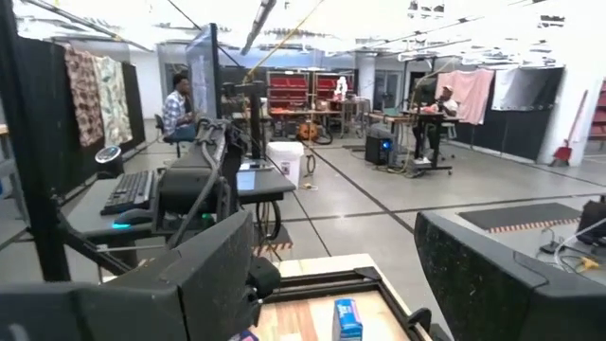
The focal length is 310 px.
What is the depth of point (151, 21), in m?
4.70
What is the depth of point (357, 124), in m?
6.27
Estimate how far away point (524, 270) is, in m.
0.06
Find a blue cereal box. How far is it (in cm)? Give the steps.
Pixel: (346, 322)
Edges: (333, 319), (360, 319)
Span in pixels = 360 - 333 = 27 px
Real span ≈ 4.9 cm
Depth = focal length * real span / span in pixels = 310 * 4.9 / 27 = 56.3 cm
